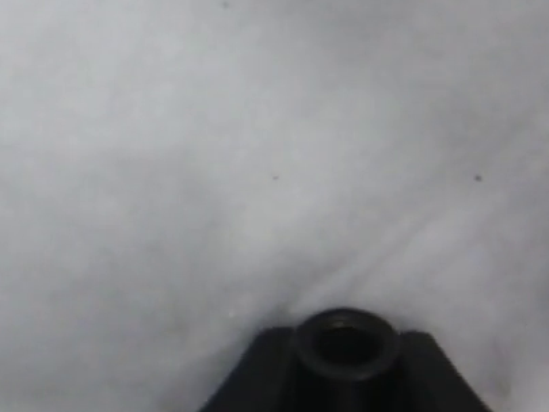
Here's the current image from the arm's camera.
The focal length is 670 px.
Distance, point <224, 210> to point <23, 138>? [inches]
About 1.2 inches
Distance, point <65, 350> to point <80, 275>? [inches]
About 0.6 inches
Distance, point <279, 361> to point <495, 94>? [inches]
About 2.1 inches
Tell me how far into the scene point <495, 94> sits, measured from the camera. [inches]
About 4.0 inches
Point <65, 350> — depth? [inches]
About 4.8 inches
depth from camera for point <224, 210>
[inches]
About 4.3 inches
